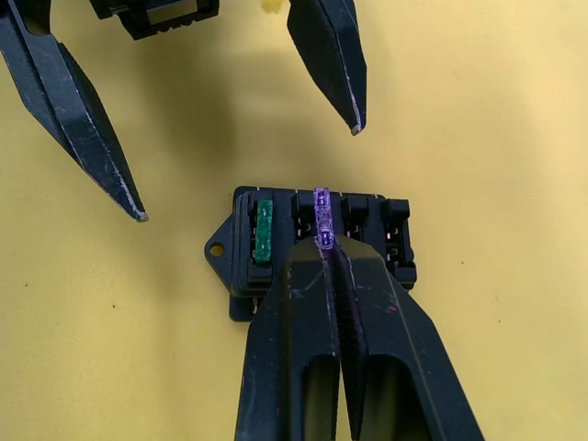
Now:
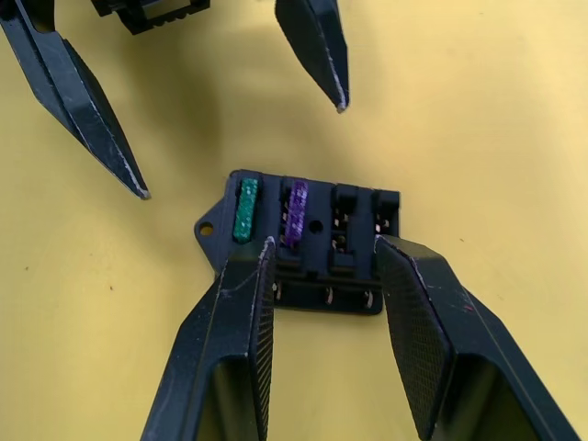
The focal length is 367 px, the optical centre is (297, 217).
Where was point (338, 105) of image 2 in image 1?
[354, 127]
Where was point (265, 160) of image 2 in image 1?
[269, 176]
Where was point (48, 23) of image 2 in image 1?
[42, 24]
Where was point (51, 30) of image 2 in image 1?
[46, 33]
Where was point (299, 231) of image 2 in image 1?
moved
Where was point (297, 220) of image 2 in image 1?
moved
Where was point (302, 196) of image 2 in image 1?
moved
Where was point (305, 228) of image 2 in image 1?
moved
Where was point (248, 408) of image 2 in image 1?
on the gripper
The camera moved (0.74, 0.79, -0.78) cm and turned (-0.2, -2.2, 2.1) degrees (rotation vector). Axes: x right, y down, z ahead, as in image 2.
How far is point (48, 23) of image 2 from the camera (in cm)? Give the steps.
In image 1: (42, 24)
Lens distortion: small
Corrected for the turn = (42, 24) rotated by (0.2, 2.2, -2.1) degrees = (55, 36)
Disparity in y = 36 - 23 = 13 px
Pixels from centre = 36 - 217 = -181 px
Depth = (focal length · move down - pixels from centre · move ahead) / disparity = (367 · 0.79 - (-181) · (-0.78)) / 13 = (289.93 - 141.18) / 13 = 148.75 / 13 = 11.4 cm
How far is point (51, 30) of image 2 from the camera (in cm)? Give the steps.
In image 1: (46, 33)
Lens distortion: small
Corrected for the turn = (46, 33) rotated by (0.2, 2.2, -2.1) degrees = (59, 45)
Disparity in y = 45 - 30 = 15 px
Pixels from centre = 45 - 217 = -172 px
Depth = (focal length · move down - pixels from centre · move ahead) / disparity = (367 · 0.79 - (-172) · (-0.78)) / 15 = (289.93 - 134.16) / 15 = 155.77 / 15 = 10.4 cm
